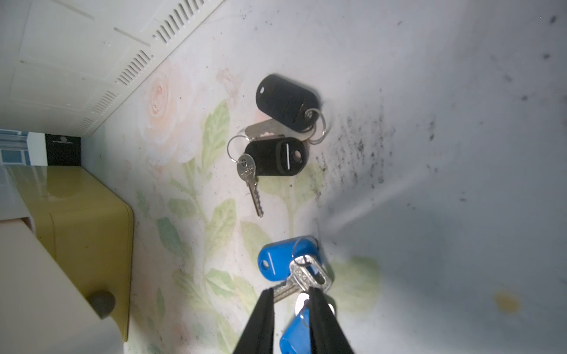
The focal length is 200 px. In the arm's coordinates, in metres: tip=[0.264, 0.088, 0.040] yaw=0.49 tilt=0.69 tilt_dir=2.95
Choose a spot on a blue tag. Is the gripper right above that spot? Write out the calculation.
Blue tag: at (274, 256)
Spot straight below the gripper: (310, 274)
Offset right in the image ≈ -0.026 m
Offset up in the image ≈ 0.004 m
Image right, in the arm's axes = (cos(yaw), sin(yaw)) = (cos(0.49), sin(0.49)) = (0.882, 0.471)
Image up, in the arm's axes = (-sin(yaw), cos(yaw)) = (-0.471, 0.882)
Move = offset right · image right + offset up · image up = -0.026 · (0.882, 0.471) + 0.004 · (-0.471, 0.882) = (-0.025, -0.009) m
Target = tip + move = (0.264, 0.088) + (-0.025, -0.009) = (0.239, 0.079) m
Length of the move = √((-0.025)² + (-0.009)²) = 0.027 m
Lined up (within 0.02 m)? 0.027 ≥ 0.02, so no
